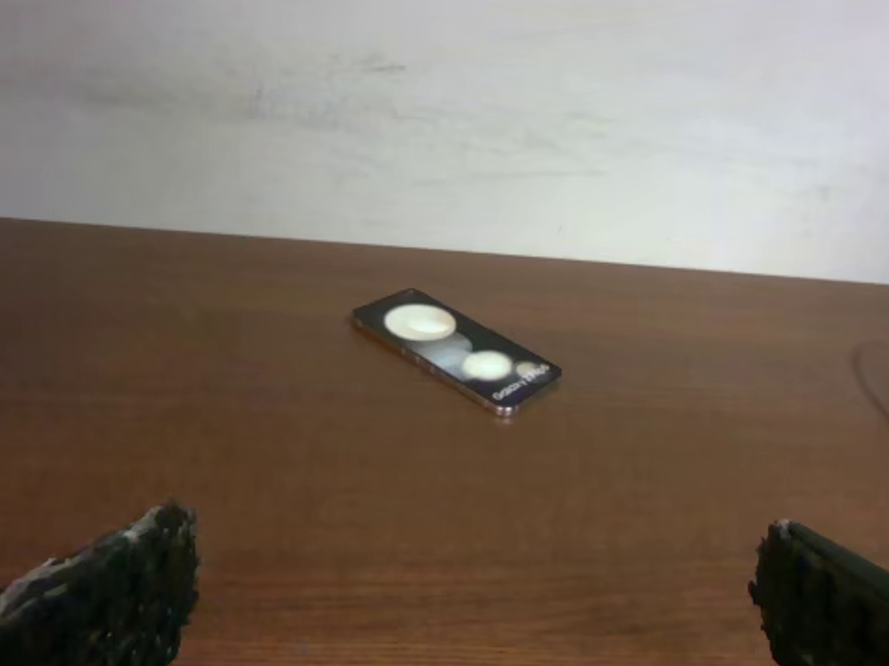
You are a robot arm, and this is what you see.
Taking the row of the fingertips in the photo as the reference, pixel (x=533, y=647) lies below it.
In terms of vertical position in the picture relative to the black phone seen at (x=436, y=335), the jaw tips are further down.
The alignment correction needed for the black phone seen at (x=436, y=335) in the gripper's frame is 0.04 m left and 0.13 m down.
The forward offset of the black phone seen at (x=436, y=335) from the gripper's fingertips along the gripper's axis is 0.35 m.
